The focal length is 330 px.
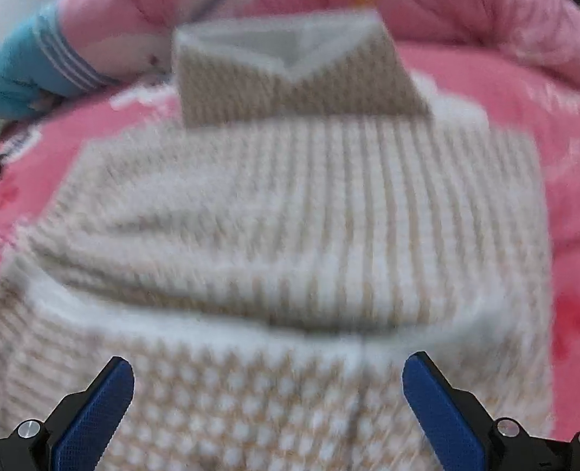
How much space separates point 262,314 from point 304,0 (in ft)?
1.80

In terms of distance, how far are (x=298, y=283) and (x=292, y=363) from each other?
39mm

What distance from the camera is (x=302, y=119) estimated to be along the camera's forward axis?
26.3 cm

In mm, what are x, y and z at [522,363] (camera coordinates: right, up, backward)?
(118, -60, -128)

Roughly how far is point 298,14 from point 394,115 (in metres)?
0.39

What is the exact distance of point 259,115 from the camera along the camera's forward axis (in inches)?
10.97

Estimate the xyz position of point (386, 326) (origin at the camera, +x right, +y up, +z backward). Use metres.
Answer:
(0.046, -0.041, -0.148)

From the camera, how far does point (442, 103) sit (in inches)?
13.05

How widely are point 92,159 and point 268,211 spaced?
0.23 meters

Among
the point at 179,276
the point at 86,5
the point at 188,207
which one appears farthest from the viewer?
the point at 86,5

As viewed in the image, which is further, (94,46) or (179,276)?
(94,46)

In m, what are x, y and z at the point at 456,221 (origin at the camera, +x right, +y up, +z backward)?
(0.099, 0.010, -0.182)

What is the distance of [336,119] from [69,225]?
0.24 meters

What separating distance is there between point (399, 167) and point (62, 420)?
0.729 feet

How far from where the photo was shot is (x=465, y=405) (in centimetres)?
7.1

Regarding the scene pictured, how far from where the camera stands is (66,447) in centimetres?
5.3

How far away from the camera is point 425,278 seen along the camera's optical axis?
15.7cm

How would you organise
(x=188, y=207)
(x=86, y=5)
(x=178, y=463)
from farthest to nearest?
(x=86, y=5), (x=188, y=207), (x=178, y=463)

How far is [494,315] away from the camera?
0.14 meters

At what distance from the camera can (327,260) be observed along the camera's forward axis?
7.04 inches

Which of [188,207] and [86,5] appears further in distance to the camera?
[86,5]

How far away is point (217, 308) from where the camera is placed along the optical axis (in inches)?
6.81

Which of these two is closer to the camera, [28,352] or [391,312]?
[391,312]
